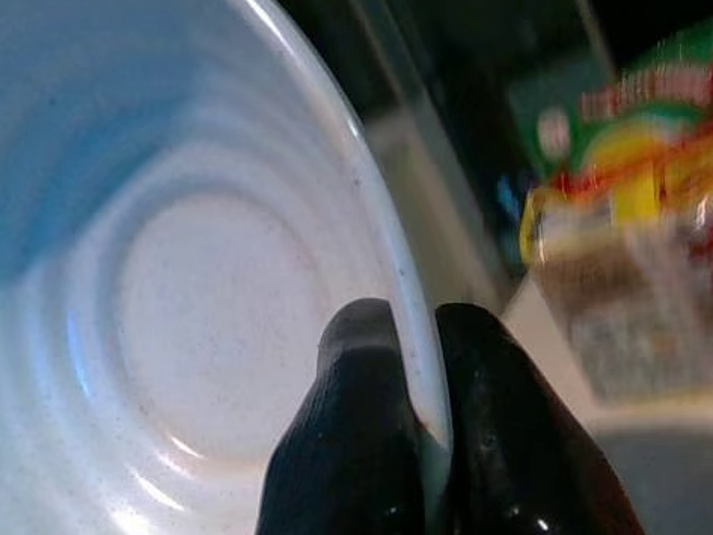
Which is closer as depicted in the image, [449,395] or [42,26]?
[449,395]

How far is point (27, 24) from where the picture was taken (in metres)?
0.117

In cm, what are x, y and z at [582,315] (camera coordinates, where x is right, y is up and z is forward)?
(12.1, -2.6, 32.7)

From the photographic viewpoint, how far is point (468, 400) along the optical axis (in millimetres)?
67

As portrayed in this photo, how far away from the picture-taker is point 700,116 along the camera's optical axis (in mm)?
342

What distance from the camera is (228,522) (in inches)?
5.57

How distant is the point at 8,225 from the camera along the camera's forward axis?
0.152m

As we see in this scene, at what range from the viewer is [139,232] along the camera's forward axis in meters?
0.147

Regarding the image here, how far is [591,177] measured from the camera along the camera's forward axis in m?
0.369

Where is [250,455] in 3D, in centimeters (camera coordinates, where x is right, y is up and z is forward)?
(-2.4, -4.3, 14.1)

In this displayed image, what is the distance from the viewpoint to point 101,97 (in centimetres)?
13.1

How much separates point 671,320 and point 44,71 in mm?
288

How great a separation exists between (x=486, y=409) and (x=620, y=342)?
11.35 inches

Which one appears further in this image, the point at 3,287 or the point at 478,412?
the point at 3,287

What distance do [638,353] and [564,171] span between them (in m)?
0.132

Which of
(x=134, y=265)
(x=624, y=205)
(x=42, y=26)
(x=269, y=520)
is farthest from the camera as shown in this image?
(x=624, y=205)

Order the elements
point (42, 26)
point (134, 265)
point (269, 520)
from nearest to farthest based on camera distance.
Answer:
1. point (269, 520)
2. point (42, 26)
3. point (134, 265)

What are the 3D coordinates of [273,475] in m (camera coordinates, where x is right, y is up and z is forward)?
(-0.008, -0.021, 0.062)

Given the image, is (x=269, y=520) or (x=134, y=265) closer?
(x=269, y=520)

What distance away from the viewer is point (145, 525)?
0.493 feet

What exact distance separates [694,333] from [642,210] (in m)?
0.067

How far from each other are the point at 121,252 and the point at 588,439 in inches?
4.74

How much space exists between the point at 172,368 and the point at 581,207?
27.2cm
